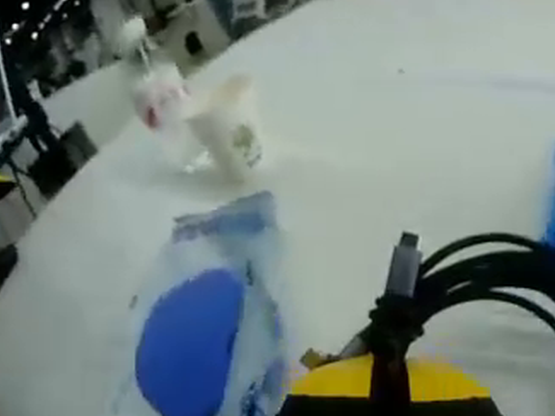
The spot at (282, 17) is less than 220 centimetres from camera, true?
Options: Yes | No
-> Yes
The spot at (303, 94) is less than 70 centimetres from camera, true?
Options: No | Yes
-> Yes
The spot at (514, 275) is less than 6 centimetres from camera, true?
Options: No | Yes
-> No
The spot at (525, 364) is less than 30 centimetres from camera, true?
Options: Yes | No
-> Yes
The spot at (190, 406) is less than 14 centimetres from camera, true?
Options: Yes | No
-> No
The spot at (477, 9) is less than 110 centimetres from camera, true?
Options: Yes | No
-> Yes
